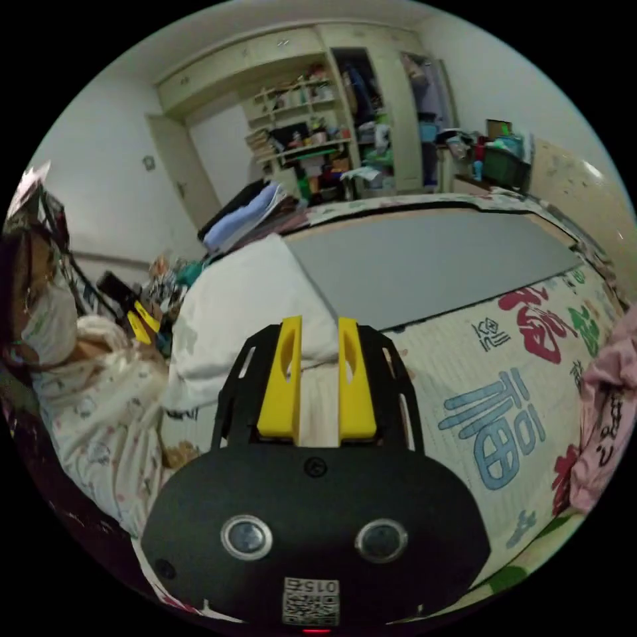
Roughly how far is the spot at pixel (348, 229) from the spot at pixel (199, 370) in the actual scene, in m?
0.813 metres.

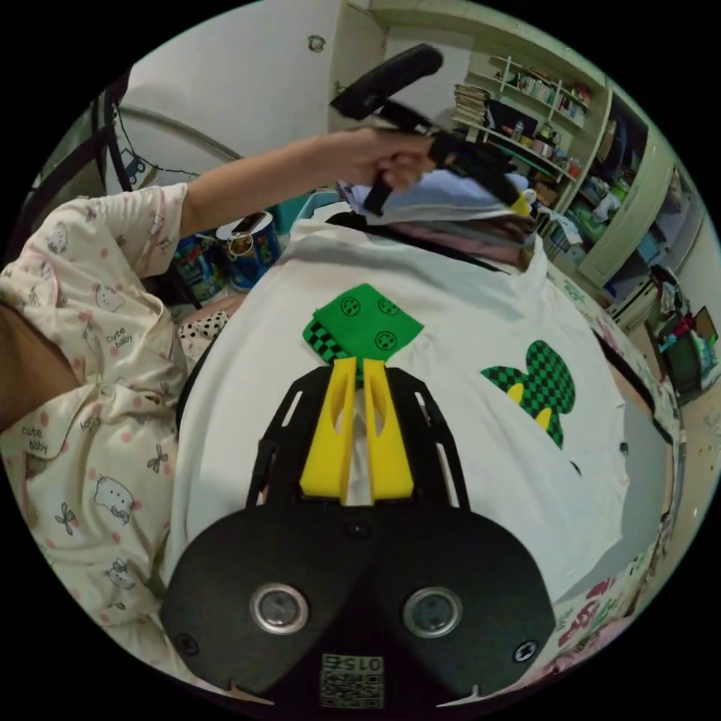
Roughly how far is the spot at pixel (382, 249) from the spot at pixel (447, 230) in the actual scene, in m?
0.250 metres.

